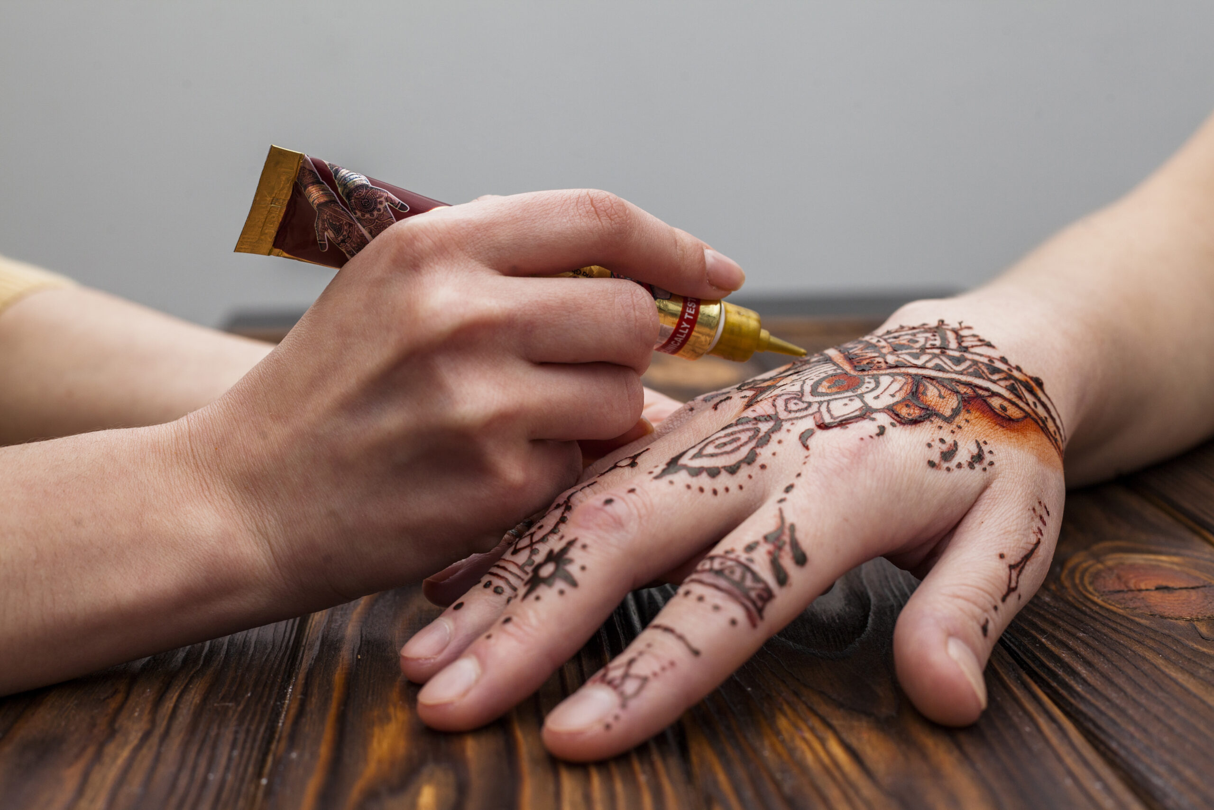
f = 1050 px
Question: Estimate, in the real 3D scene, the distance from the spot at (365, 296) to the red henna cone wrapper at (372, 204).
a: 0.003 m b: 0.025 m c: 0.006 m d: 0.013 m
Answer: b

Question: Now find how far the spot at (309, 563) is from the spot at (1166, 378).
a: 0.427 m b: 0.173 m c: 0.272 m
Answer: c

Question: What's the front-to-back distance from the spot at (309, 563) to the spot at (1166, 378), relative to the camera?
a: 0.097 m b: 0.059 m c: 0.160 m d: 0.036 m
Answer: a

